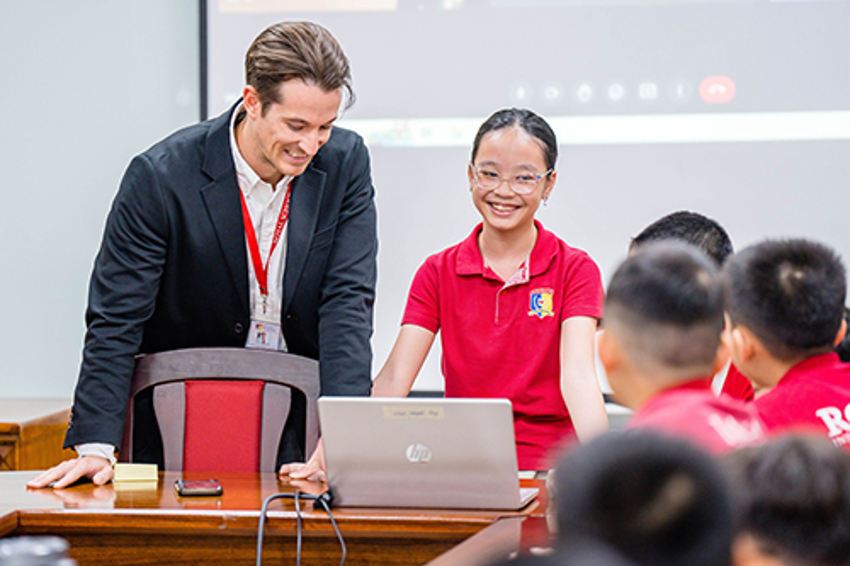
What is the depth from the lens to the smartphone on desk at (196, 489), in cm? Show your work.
Edges: (175, 487), (223, 487)
Physical size across the view ≈ 8.2 cm
Size in the image = 223 − 175 = 48 px
Focal length ≈ 1990 px
Depth = focal length × physical size / size in the image = 1990 × 8.2 / 48 = 340.0 cm
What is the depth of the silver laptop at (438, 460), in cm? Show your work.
Edges: (324, 453), (516, 454)
Physical size across the view ≈ 31.6 cm
Size in the image = √((516 − 324)² + (454 − 453)²) = 192 px
Depth = focal length × physical size / size in the image = 1990 × 31.6 / 192 = 327.5 cm
